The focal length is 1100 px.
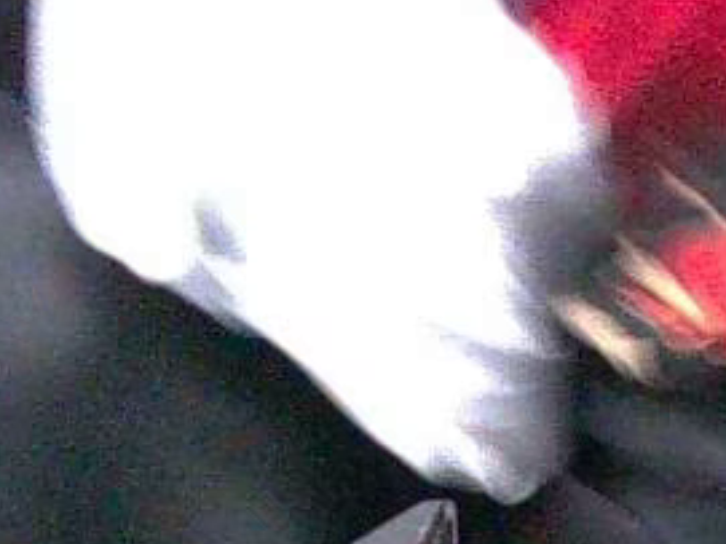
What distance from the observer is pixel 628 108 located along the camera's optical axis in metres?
0.236

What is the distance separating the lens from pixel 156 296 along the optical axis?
0.356 metres

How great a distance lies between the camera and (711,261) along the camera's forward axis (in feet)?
0.843

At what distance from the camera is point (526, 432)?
0.967 feet

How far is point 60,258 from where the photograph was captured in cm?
34.5

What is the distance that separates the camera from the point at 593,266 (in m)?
0.267

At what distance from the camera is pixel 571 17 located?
23.5 cm

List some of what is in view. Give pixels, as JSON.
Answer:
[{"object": "white garment", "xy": [293, 162]}]

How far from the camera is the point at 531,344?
0.910 ft

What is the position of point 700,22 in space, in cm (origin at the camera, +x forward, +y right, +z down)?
(22.3, 6.9, -5.1)

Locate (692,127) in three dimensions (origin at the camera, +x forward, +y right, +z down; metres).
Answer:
(0.237, 0.072, -0.032)
